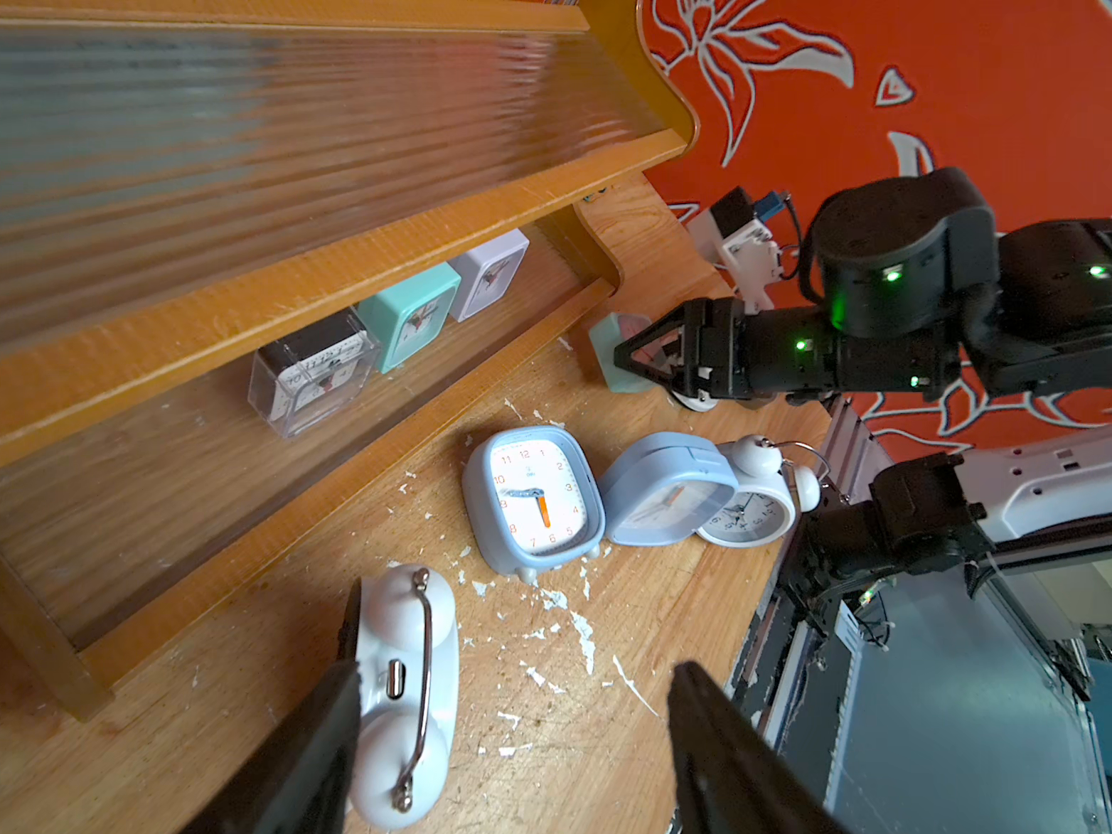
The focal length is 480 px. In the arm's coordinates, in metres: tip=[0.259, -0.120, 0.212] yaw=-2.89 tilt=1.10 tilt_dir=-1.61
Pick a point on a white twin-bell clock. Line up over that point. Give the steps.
White twin-bell clock: at (402, 694)
Spot straight below the gripper: (320, 712)
Gap right in the image ≈ 0.013 m
Gap up in the image ≈ 0.004 m
Image right, in the arm's axes = (cos(yaw), sin(yaw)) = (cos(-2.89), sin(-2.89)) = (-0.969, -0.249)
Image up, in the arm's axes = (-sin(yaw), cos(yaw)) = (0.249, -0.969)
Move = gap right × image right + gap up × image up = 0.013 × (-0.969, -0.249) + 0.004 × (0.249, -0.969) = (-0.012, -0.007) m
Target = tip + move = (0.259, -0.120) + (-0.012, -0.007) = (0.247, -0.127) m
Length of the move = √((-0.012)² + (-0.007)²) = 0.014 m
Lined up before the move (within 0.02 m)? 0.014 < 0.02, so yes
